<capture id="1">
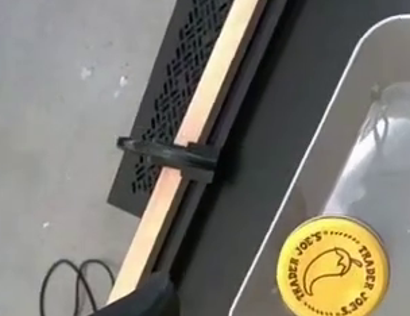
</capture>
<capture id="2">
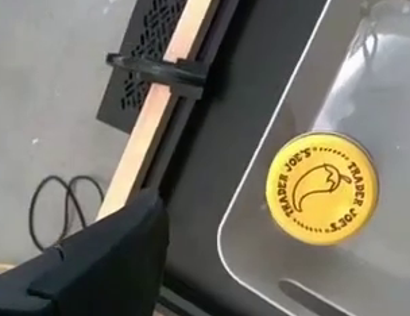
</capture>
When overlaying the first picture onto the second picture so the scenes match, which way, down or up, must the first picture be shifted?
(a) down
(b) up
(b) up
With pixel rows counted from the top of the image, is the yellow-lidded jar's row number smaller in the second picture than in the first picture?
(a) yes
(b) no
(a) yes
